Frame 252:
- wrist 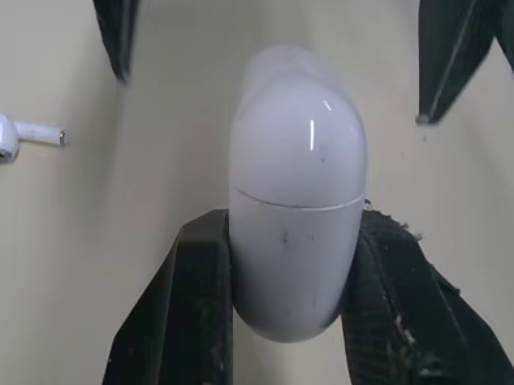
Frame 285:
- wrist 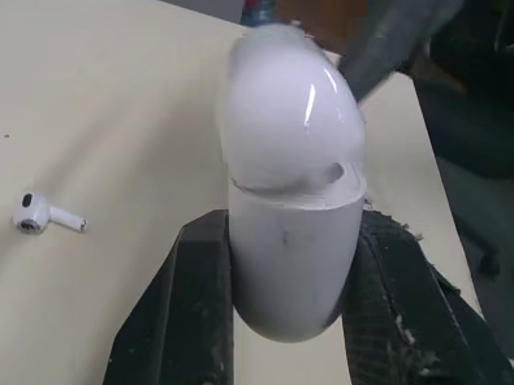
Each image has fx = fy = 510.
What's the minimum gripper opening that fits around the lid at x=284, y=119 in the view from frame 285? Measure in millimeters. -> 19
